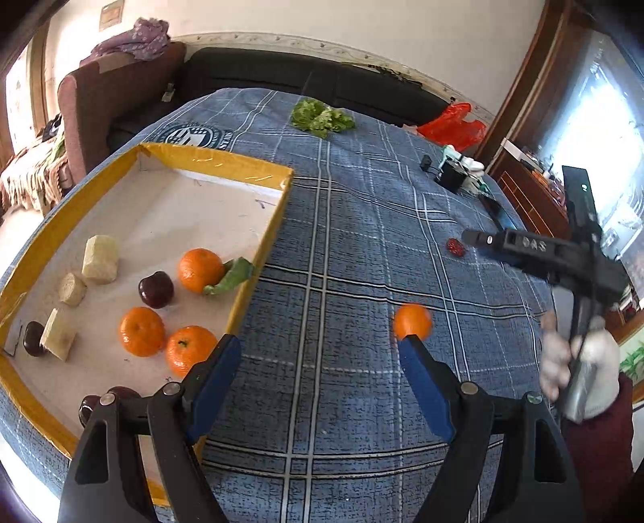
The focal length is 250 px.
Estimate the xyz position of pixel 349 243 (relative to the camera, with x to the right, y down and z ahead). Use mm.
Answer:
(32, -29, 271)

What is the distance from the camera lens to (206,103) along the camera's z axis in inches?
17.03

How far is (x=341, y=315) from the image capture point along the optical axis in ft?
0.694

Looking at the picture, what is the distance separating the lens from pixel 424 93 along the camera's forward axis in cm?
117.0

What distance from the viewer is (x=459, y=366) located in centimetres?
20.6

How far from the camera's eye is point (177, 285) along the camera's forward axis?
0.593 ft

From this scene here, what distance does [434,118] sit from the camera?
124.9 cm

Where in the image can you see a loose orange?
[411,321]

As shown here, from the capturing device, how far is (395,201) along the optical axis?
13.84 inches

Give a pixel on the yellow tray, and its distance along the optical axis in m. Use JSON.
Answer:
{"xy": [258, 258], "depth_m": 0.177}

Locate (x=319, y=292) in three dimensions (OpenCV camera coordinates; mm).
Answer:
(-1, 20, 222)

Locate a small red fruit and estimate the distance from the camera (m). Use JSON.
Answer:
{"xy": [456, 246], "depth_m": 0.310}

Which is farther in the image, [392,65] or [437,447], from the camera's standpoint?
[392,65]

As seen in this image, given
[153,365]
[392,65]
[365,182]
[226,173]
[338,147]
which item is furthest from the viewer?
[392,65]

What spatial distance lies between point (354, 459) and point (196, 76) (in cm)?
181.5

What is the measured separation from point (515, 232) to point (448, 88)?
5.910 ft

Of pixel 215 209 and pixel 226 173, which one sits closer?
pixel 215 209

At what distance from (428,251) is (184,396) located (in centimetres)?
30.8

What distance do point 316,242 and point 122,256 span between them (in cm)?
20.2

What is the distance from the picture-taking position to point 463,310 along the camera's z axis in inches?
9.98
